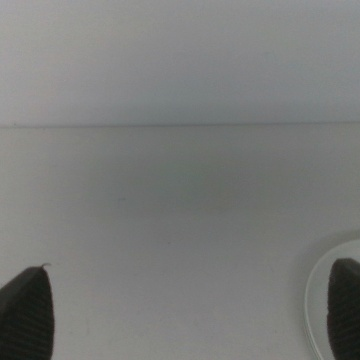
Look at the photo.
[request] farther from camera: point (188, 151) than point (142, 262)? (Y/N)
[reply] Y.
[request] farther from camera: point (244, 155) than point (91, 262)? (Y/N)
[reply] Y.
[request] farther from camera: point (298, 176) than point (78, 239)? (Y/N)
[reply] Y.
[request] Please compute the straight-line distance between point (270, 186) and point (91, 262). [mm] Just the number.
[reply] 239
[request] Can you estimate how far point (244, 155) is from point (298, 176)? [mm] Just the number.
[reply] 73
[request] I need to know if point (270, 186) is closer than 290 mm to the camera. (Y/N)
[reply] N.
